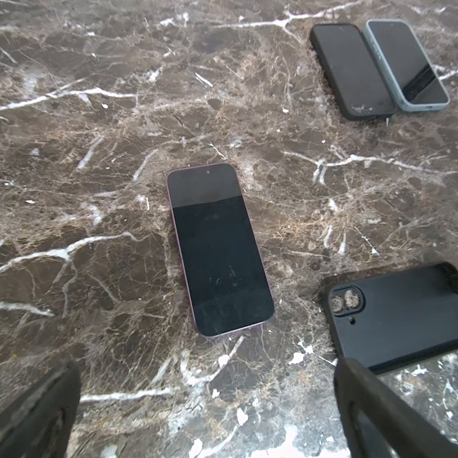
[request] Looking through the gripper camera, what's the vertical distance between the gripper's aim line and the dark phone located at [362, 96]? Report lengths in centimetres. Round it.
[reply] 8 cm up
[request] Left or right: which way must the jaws travel to line up with the black phone case located at [413, 323]?
[reply] right
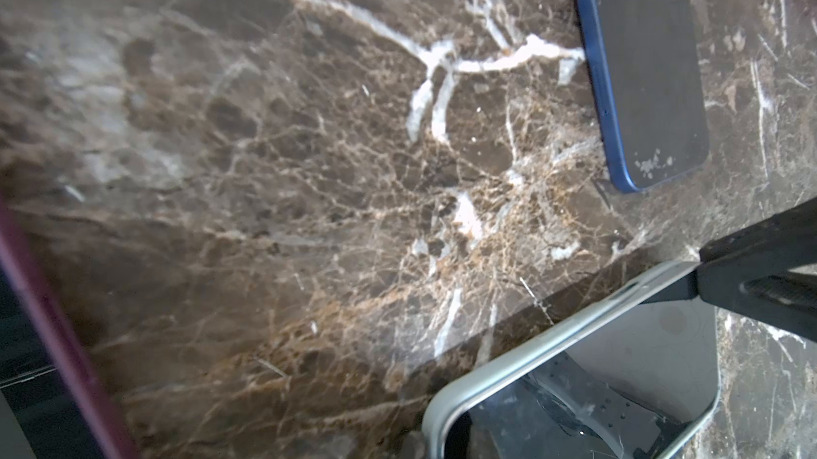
[request] Looking through the gripper camera, what's the vertical distance between the gripper's aim line and the purple-edged phone located at [58, 443]? Report lengths in centimetres. Round it.
[reply] 3 cm up
[request] Left or right: which way must the jaws travel to line up with the purple-edged phone located at [58, 443]?
[reply] left
